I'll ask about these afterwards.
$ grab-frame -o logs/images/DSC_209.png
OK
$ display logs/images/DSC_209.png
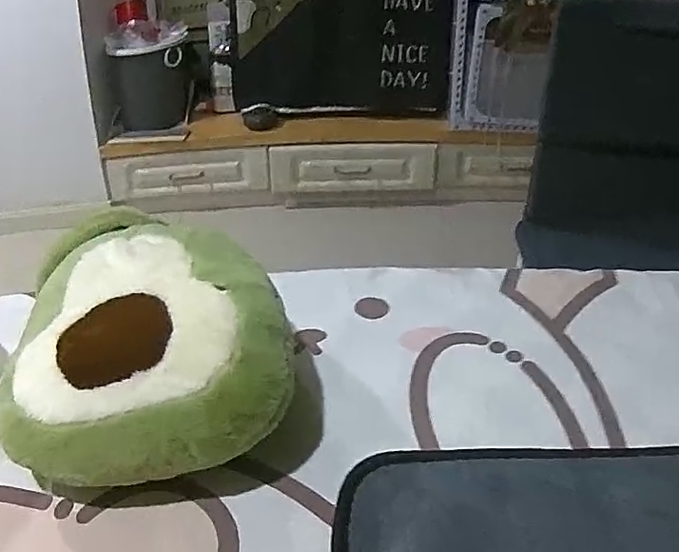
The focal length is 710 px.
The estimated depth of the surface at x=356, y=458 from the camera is 398 mm.
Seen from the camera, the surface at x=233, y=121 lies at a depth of 2120 mm.
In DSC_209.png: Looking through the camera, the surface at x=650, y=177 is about 1152 mm away.
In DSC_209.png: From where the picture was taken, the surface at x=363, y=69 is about 2016 mm away.
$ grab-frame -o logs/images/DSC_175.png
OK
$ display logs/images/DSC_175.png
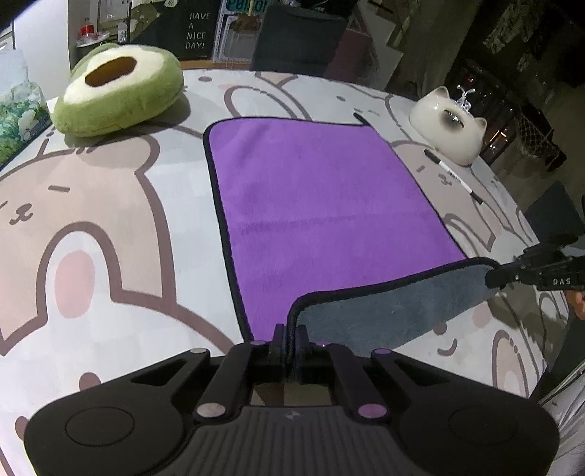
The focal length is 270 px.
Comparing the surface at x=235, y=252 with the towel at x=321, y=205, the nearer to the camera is the surface at x=235, y=252.
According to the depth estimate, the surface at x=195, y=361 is 87 mm from the camera.
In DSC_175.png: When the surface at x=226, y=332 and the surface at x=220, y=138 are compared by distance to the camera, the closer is the surface at x=226, y=332.
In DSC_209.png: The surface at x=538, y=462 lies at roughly 380 mm from the camera.
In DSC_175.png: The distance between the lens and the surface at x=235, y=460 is 44 mm.
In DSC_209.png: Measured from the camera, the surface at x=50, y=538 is 356 mm away.
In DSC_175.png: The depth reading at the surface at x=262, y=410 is 61 mm.
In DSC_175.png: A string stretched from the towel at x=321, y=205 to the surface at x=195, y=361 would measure 227 mm.
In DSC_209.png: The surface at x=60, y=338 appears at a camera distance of 370 mm.
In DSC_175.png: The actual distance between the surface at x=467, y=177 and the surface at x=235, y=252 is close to 507 mm.
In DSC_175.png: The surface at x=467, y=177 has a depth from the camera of 462 mm.
